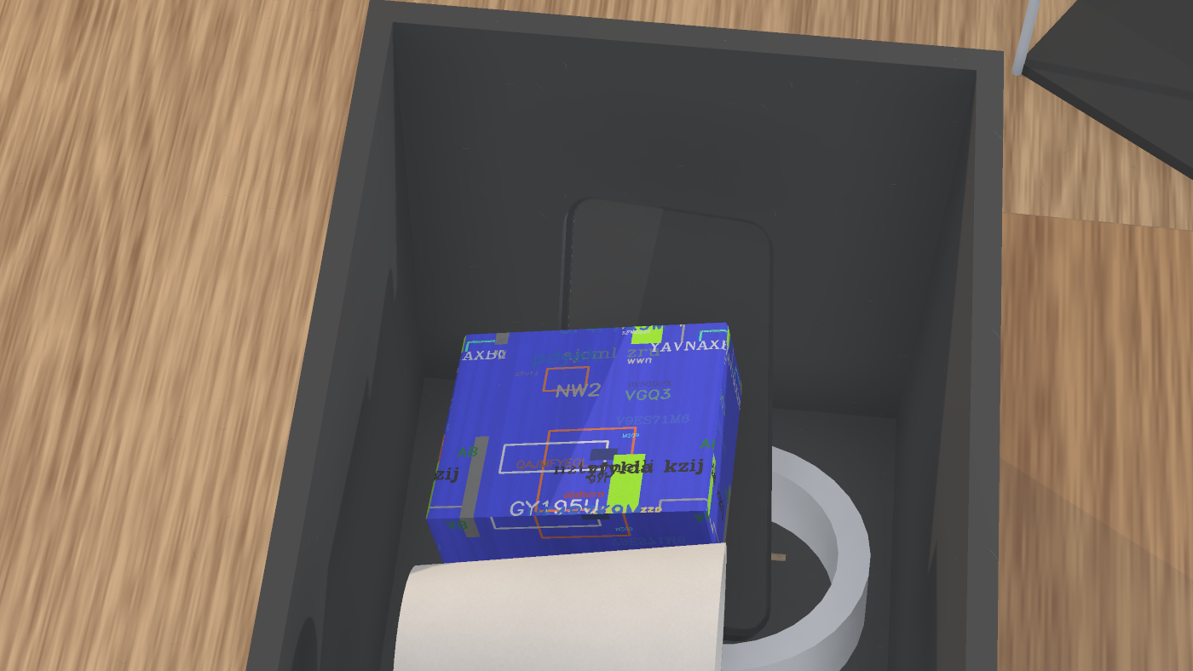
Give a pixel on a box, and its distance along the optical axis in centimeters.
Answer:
(587, 442), 74.5 centimeters

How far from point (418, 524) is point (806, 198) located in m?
0.20

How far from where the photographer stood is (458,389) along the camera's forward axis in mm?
770

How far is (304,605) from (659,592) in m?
0.10

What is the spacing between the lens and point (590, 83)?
79.9cm

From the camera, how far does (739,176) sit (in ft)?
2.74

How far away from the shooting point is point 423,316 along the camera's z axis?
928 mm

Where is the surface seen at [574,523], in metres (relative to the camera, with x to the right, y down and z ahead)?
(-0.006, 0.055, 0.729)

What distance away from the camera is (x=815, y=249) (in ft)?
2.84

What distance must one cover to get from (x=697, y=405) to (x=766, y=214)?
12.5 centimetres

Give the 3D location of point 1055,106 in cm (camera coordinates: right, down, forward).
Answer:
(38.6, -19.2, 209.3)

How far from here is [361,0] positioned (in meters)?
2.15

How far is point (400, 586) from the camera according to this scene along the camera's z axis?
3.013 feet

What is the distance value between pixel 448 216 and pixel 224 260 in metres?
1.16

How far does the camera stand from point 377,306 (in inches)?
31.66

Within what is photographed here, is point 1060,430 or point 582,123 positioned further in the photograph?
point 1060,430

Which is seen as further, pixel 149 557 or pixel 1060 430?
pixel 149 557
